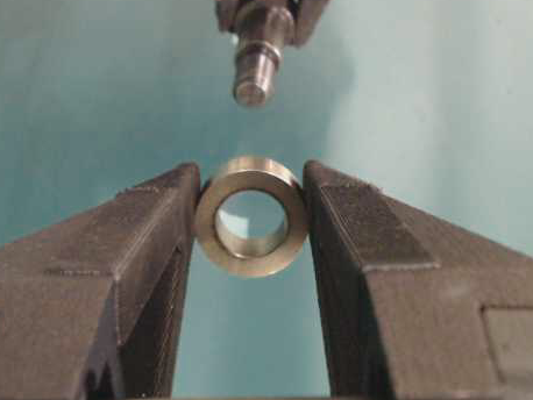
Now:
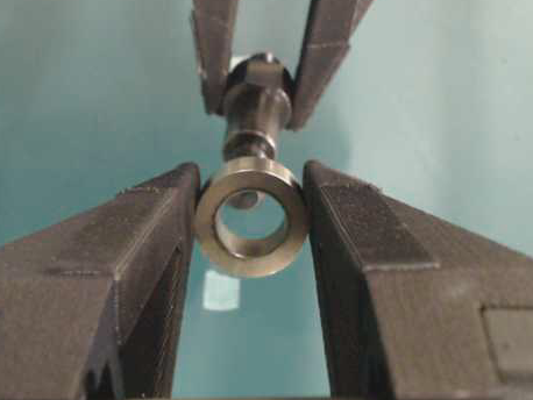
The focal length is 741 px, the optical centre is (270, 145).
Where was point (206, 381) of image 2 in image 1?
[216, 307]
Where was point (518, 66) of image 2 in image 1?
[509, 22]
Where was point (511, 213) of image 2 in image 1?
[501, 157]
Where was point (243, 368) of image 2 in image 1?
[251, 295]
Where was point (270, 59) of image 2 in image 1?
out of view
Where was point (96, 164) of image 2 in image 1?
[114, 107]
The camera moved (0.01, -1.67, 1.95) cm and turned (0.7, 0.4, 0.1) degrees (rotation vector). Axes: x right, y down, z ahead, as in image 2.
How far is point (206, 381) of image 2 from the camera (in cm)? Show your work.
Same point in image 1: (216, 307)
Lens distortion: small
Without the rotation = (216, 307) rotated by (-0.7, -0.4, -0.1) degrees = (211, 317)
Disparity in y = 317 - 381 = -64 px
Pixels from centre = 317 - 145 = 172 px
Depth = (focal length · move down - pixels from centre · move ahead) / disparity = (741 · (-1.67) - 172 · 1.95) / (-64) = (-1237.47 - 335.4) / (-64) = -1572.87 / (-64) = 24.6 cm
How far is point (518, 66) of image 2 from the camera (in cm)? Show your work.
Same point in image 1: (509, 22)
Lens distortion: small
Without the rotation = (509, 22) rotated by (-0.7, -0.4, -0.1) degrees = (503, 31)
Disparity in y = 31 - 66 = -35 px
Pixels from centre = 31 - 145 = -114 px
Depth = (focal length · move down - pixels from centre · move ahead) / disparity = (741 · (-1.67) - (-114) · 1.95) / (-35) = (-1237.47 - (-222.3)) / (-35) = -1015.17 / (-35) = 29.0 cm
